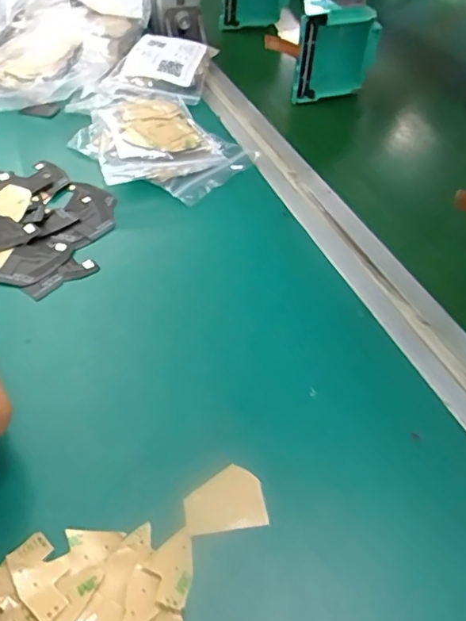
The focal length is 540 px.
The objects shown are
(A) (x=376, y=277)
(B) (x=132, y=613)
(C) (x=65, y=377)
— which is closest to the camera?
(B) (x=132, y=613)

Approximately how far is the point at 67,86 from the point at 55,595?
0.353 m

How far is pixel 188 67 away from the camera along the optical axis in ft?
1.419

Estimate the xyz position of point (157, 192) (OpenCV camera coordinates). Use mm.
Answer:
(-48, -76, 334)

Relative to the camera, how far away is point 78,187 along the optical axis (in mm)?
335

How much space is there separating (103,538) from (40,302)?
0.126m

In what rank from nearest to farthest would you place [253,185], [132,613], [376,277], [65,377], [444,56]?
[132,613], [65,377], [376,277], [253,185], [444,56]

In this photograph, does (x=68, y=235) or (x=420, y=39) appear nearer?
(x=68, y=235)

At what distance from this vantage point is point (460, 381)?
249 millimetres

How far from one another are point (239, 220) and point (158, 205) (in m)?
0.052

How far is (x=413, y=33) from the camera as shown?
607 millimetres

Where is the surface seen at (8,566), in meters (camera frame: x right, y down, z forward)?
(-0.076, 0.085, 0.183)

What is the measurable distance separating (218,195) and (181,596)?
0.227 metres

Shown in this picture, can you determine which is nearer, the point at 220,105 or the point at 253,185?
the point at 253,185

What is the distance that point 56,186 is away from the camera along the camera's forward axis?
0.335 m

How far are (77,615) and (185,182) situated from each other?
0.241 metres

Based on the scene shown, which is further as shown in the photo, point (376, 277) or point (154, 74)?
point (154, 74)

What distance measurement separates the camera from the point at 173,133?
0.346 m

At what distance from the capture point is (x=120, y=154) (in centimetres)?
33.7

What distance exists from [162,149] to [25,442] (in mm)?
202

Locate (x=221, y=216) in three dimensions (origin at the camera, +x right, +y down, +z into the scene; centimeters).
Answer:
(-0.7, -5.8, 32.5)

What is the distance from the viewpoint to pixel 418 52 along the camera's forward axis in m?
0.582

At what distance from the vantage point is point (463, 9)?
0.724 m
